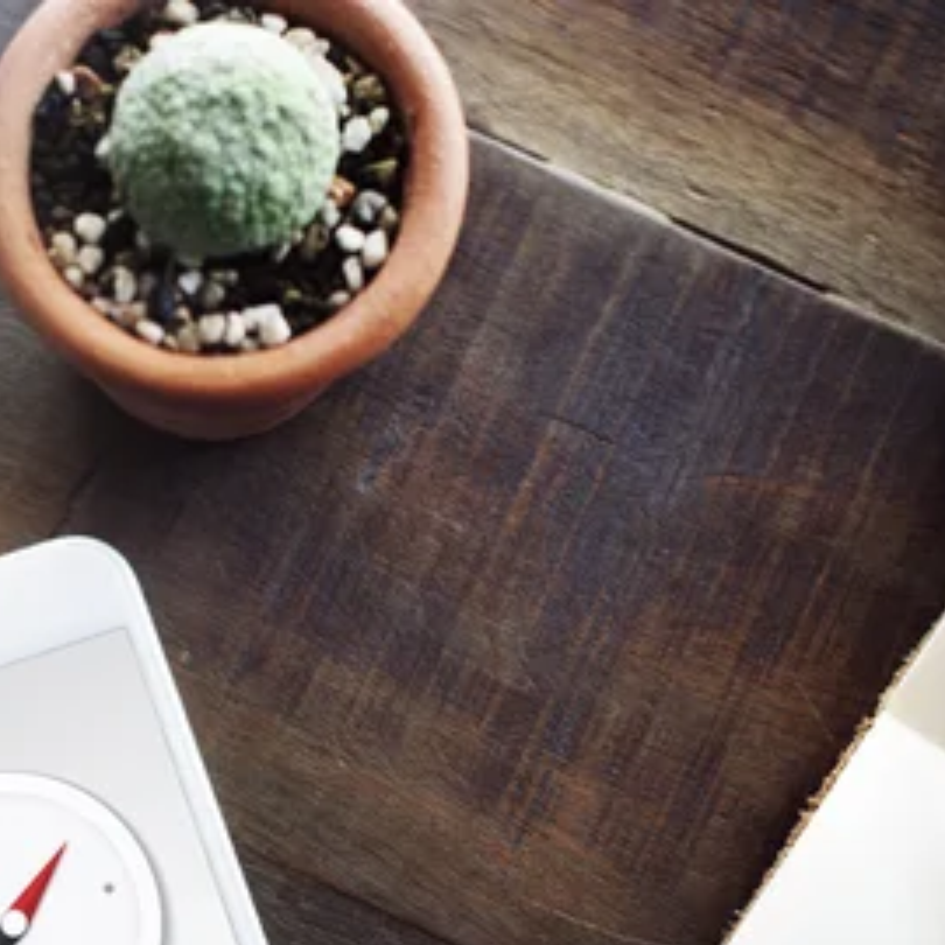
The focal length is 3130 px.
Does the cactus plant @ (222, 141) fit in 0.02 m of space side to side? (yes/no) no
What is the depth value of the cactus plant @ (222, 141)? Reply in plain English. The camera sees the cactus plant @ (222, 141) at a depth of 0.445 m.
